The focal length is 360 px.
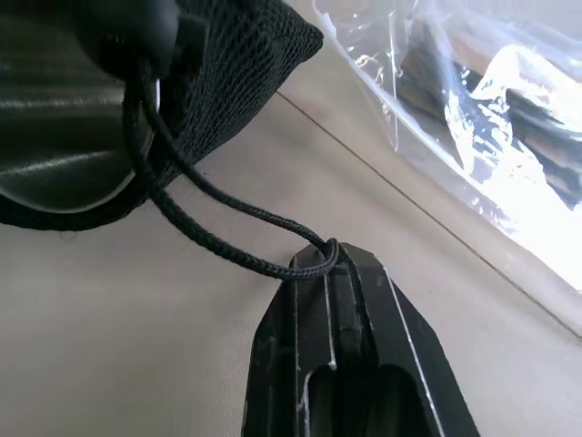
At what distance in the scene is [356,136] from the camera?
0.191 meters

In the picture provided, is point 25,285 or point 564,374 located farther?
point 564,374

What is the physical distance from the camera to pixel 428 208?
16.8 cm

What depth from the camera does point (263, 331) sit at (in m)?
0.066

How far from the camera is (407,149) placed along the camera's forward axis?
18.9 centimetres

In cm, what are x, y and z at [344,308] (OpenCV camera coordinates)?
(1.0, 1.6, 6.5)

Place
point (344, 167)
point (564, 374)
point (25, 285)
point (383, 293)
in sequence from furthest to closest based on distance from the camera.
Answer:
1. point (344, 167)
2. point (564, 374)
3. point (25, 285)
4. point (383, 293)

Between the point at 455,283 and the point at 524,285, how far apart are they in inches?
1.41

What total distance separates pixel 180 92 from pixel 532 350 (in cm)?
14.7

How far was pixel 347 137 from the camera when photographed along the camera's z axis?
18.8cm

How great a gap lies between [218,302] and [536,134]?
192 mm

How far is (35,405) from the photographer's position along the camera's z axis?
79 mm

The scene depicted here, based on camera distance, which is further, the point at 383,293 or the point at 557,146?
the point at 557,146

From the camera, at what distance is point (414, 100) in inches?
7.63

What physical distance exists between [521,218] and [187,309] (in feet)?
0.507

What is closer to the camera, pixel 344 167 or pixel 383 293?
pixel 383 293

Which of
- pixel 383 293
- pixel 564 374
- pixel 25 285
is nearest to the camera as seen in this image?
pixel 383 293

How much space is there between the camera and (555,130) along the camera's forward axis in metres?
0.197

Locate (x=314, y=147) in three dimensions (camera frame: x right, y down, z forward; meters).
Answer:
(0.013, -0.035, 0.175)

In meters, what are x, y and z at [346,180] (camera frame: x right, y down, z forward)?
(0.026, -0.017, 0.165)

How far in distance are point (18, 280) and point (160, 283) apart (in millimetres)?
36

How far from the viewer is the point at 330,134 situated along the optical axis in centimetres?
18.7

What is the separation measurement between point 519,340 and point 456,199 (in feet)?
0.229
